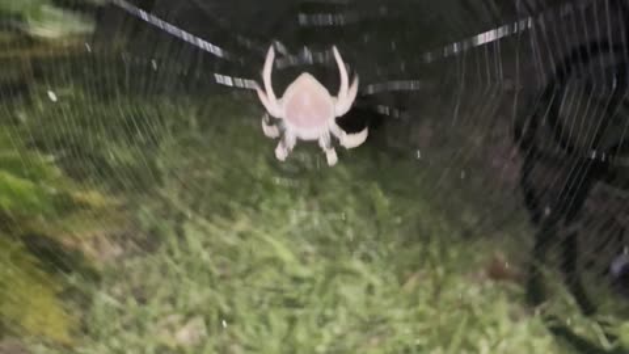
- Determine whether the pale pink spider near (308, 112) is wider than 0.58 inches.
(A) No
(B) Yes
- B
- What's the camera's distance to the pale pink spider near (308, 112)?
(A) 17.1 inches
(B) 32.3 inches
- A
